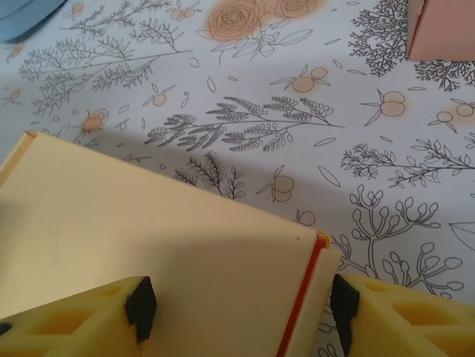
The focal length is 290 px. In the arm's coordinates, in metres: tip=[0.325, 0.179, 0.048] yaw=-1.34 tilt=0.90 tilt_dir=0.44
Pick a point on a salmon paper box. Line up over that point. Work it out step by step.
Salmon paper box: at (441, 25)
Spot straight below the gripper: (243, 288)
Gap right in the picture ≈ 0.092 m
Gap up in the picture ≈ 0.108 m
Picture right, in the arm's axes = (cos(yaw), sin(yaw)) = (cos(-1.34), sin(-1.34)) = (0.229, -0.973)
Picture up, in the arm's axes = (-sin(yaw), cos(yaw)) = (0.973, 0.229)
Move = gap right × picture right + gap up × picture up = 0.092 × (0.229, -0.973) + 0.108 × (0.973, 0.229) = (0.126, -0.065) m
New position = tip + move = (0.325, 0.179) + (0.126, -0.065) = (0.451, 0.114) m
Length of the move = √(0.126² + (-0.065)²) = 0.142 m
Lined up already (within 0.02 m)? 0.142 ≥ 0.02, so no
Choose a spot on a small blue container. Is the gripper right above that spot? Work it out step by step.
Small blue container: at (20, 15)
Spot straight below the gripper: (243, 288)
Gap right in the picture ≈ -0.185 m
Gap up in the picture ≈ 0.215 m
Picture right, in the arm's axes = (cos(yaw), sin(yaw)) = (cos(-1.34), sin(-1.34)) = (0.229, -0.973)
Picture up, in the arm's axes = (-sin(yaw), cos(yaw)) = (0.973, 0.229)
Move = gap right × picture right + gap up × picture up = -0.185 × (0.229, -0.973) + 0.215 × (0.973, 0.229) = (0.167, 0.229) m
New position = tip + move = (0.325, 0.179) + (0.167, 0.229) = (0.492, 0.408) m
Length of the move = √(0.167² + 0.229²) = 0.283 m
Lined up (within 0.02 m)? 0.283 ≥ 0.02, so no
